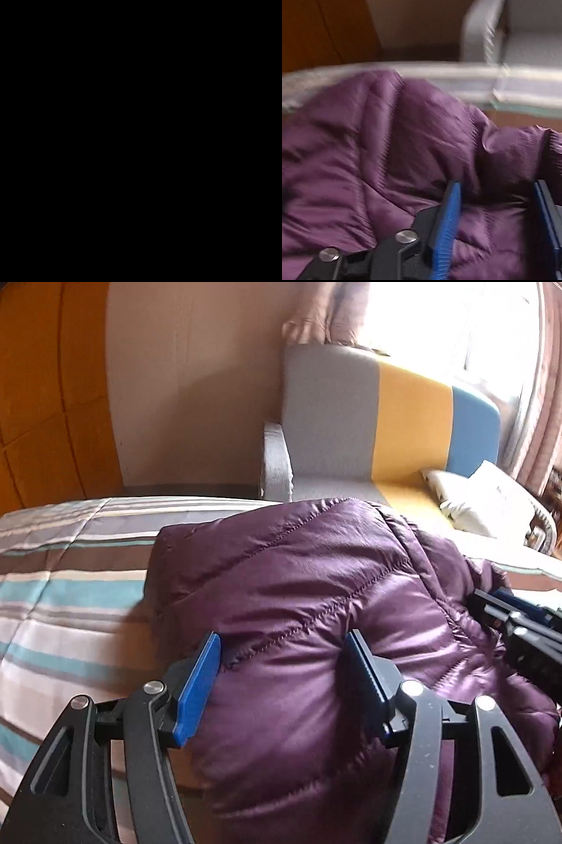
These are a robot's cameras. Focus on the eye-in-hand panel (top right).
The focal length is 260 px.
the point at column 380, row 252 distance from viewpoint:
7.7cm
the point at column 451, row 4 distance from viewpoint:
123.3cm
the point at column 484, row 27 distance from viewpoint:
54.0cm
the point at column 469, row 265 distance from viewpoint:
11.1cm
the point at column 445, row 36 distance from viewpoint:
139.9cm
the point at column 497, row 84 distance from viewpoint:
27.4cm
